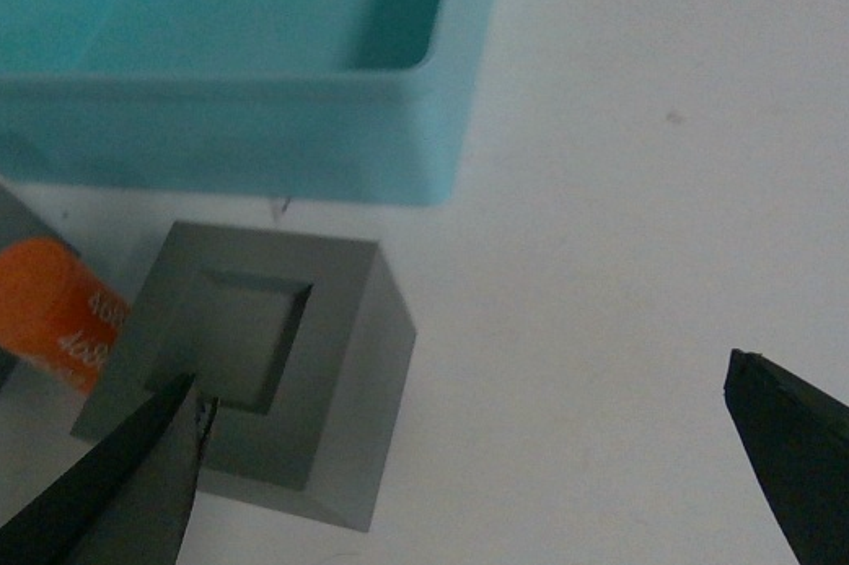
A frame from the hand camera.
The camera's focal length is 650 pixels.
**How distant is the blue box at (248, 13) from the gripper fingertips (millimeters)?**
The fingertips are 423 millimetres from the blue box at (248, 13).

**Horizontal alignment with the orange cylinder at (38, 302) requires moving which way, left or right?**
Left, no doubt.

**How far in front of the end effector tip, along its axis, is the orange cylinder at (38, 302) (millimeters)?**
Roughly 133 millimetres.

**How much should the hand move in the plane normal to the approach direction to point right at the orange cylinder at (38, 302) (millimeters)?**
In the gripper frame, pointing the fingers straight at the orange cylinder at (38, 302) calls for a shift of 147 millimetres left and 83 millimetres down.

